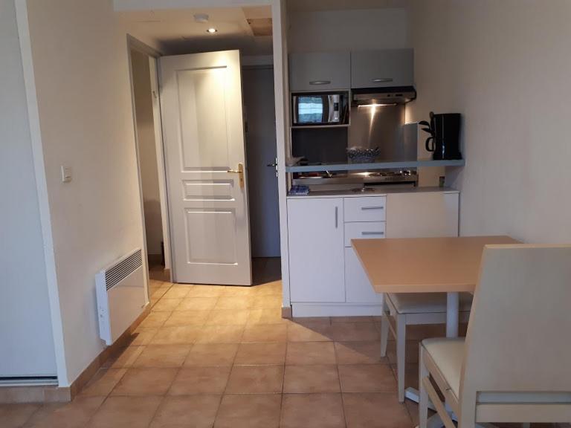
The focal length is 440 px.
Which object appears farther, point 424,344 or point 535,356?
point 424,344

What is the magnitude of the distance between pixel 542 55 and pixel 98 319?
8.29 ft

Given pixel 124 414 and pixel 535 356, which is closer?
pixel 535 356

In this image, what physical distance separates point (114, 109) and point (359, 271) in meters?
1.90

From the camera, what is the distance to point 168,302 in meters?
3.55

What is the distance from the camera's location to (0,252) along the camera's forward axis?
212cm

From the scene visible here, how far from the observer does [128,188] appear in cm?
299

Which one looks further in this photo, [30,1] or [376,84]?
[376,84]

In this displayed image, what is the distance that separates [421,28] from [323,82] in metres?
0.99

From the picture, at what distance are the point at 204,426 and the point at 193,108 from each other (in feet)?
8.51

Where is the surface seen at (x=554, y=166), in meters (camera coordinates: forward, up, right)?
(1.79, 0.19, 1.08)

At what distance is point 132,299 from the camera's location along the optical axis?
9.20ft

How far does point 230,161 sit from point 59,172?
175 cm

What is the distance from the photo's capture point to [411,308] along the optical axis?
6.59 feet

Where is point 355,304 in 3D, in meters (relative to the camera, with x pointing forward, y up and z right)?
(3.06, -0.62, 0.48)

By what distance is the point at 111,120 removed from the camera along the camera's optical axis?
2.75m

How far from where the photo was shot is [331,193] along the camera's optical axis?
3.04 m

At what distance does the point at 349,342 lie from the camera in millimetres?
2725

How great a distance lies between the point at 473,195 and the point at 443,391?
1494 mm

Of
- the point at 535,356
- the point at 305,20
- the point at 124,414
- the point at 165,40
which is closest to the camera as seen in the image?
the point at 535,356

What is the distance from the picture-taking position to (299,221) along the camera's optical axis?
2.97 m

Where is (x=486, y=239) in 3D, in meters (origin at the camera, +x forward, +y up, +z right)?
(2.14, -0.12, 0.97)

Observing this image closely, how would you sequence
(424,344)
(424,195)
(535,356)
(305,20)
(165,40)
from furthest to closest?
(305,20) → (165,40) → (424,195) → (424,344) → (535,356)
